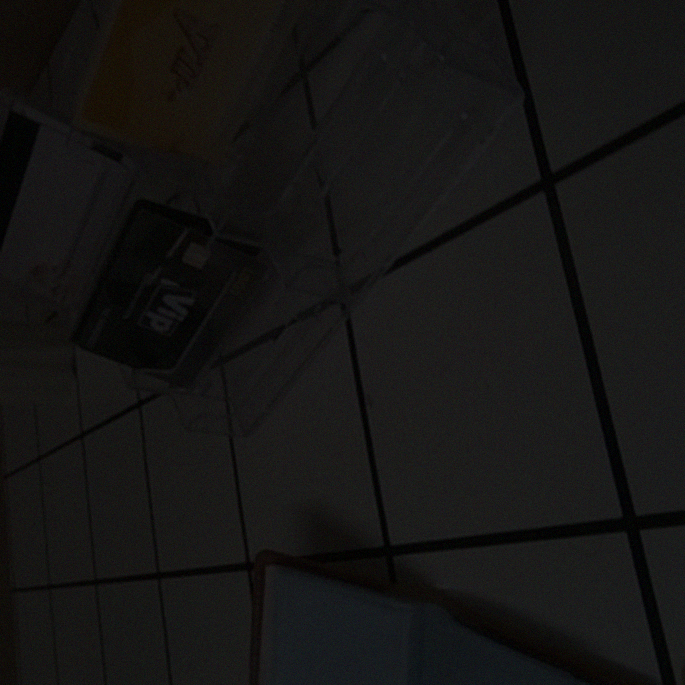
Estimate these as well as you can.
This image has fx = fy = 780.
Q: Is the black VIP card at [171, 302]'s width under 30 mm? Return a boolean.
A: False
